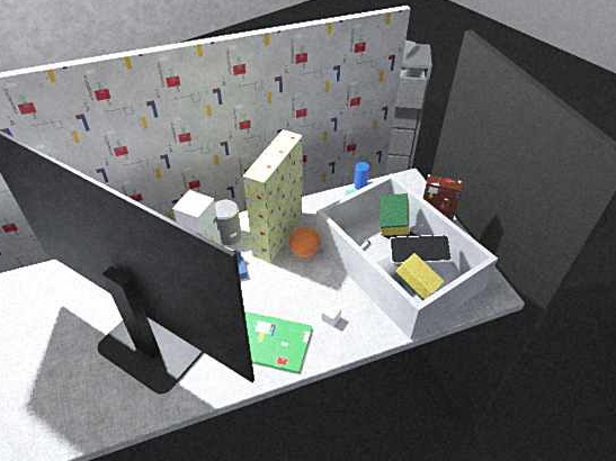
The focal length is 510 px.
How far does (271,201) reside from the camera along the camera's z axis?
1244 mm

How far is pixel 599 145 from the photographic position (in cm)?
104.6

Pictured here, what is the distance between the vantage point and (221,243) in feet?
4.542

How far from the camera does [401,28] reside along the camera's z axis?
1495 millimetres

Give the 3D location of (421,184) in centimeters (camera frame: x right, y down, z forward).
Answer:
(35.1, -14.1, 159.2)

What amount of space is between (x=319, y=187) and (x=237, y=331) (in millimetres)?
1027

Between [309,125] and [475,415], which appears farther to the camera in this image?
[475,415]

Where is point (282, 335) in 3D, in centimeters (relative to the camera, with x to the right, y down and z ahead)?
(-6.1, 24.8, 120.8)

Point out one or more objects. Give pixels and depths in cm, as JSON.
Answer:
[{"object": "sponge", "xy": [394, 215], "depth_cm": 131.1}, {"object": "book", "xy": [277, 341], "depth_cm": 119.7}, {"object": "can", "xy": [229, 222], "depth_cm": 134.7}, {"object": "block", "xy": [331, 314], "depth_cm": 122.0}]

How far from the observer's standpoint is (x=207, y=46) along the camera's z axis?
1324 mm

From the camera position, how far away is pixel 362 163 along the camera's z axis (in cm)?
153.6

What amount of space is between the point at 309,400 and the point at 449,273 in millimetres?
934

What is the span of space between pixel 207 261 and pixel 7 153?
0.473m

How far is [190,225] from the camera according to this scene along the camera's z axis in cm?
126.0

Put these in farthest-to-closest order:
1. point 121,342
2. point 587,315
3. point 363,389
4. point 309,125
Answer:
point 587,315 → point 363,389 → point 309,125 → point 121,342

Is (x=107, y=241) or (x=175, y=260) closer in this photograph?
(x=175, y=260)

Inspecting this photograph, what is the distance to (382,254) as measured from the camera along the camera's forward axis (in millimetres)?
1391

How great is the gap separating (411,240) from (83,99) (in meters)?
0.898
